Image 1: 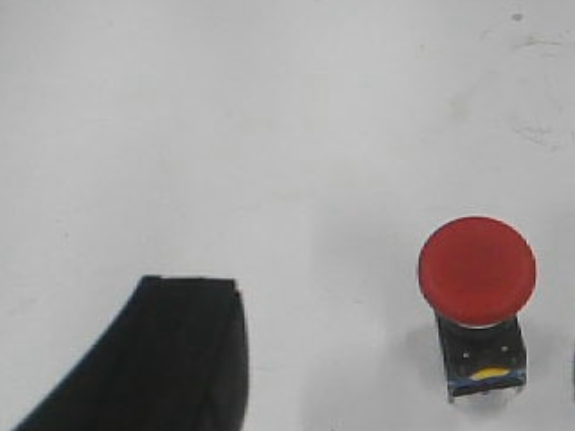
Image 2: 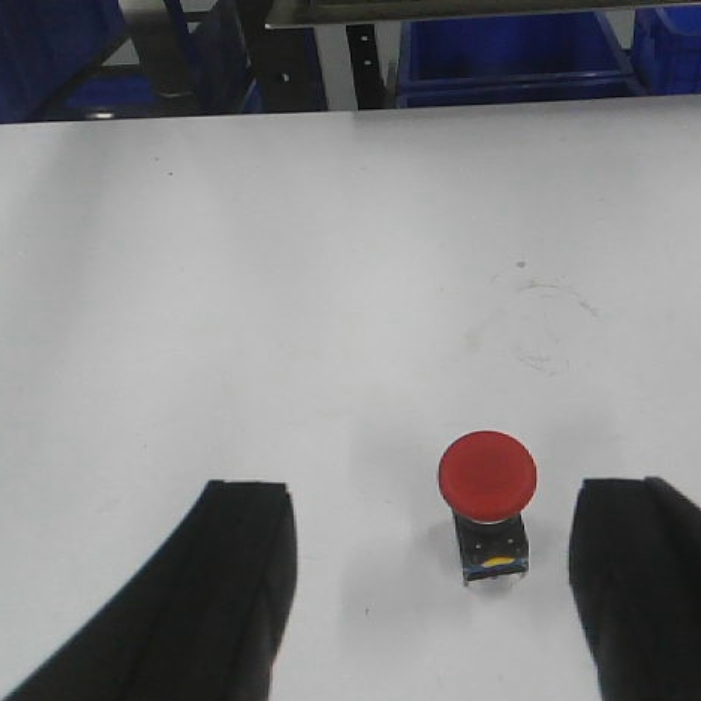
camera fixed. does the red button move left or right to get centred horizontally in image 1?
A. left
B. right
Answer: A. left
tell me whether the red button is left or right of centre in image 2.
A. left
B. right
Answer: B. right
